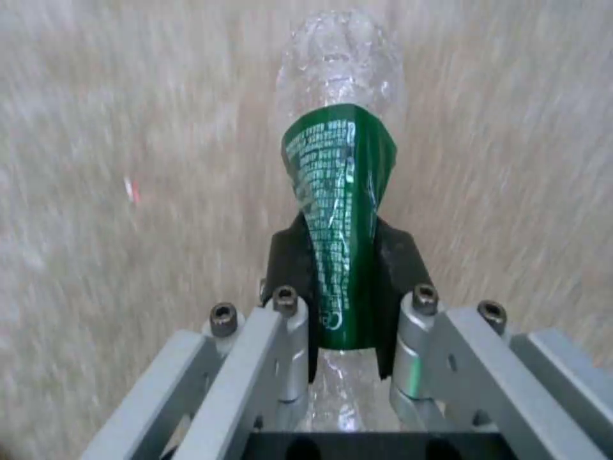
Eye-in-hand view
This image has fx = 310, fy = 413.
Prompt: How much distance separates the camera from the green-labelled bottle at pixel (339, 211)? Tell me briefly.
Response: Roughly 109 mm from the viewpoint.

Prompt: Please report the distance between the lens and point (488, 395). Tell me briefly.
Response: Looks like 62 mm.

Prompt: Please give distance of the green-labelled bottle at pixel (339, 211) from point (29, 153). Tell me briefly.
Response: Roughly 257 mm.

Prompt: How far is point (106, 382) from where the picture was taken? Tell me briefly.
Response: Estimated at 193 mm.

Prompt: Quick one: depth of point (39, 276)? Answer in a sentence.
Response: It's 210 mm away.

